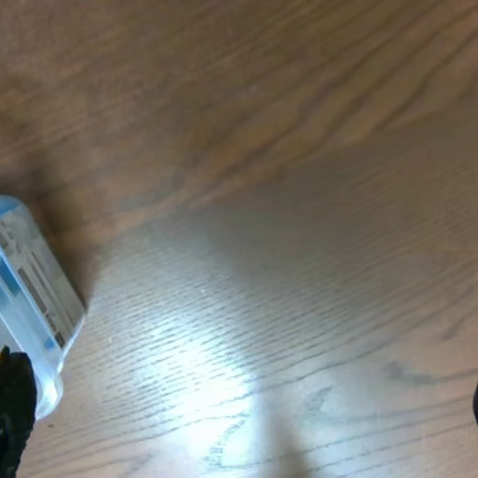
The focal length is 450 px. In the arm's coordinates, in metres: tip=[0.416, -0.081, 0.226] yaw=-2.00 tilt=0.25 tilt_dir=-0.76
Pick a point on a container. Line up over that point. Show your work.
Container: pixel (33, 315)
Spot straight below the gripper: (229, 213)
Gap right in the picture: about -0.119 m
Gap up in the picture: about -0.050 m
Picture right, in the arm's axes = (cos(yaw), sin(yaw)) = (cos(-2.00), sin(-2.00)) = (-0.416, -0.909)
Picture up, in the arm's axes = (-sin(yaw), cos(yaw)) = (0.909, -0.416)
Move = gap right * picture right + gap up * picture up = -0.119 * (-0.416, -0.909) + (-0.050) * (0.909, -0.416) = (0.004, 0.129) m
Goal = tip + move = (0.416, -0.081) + (0.004, 0.129) = (0.420, 0.048) m
Length of the move = sqrt(0.004^2 + 0.129^2) = 0.129 m
Already lined up (within 0.02 m)? 0.129 >= 0.02, so no
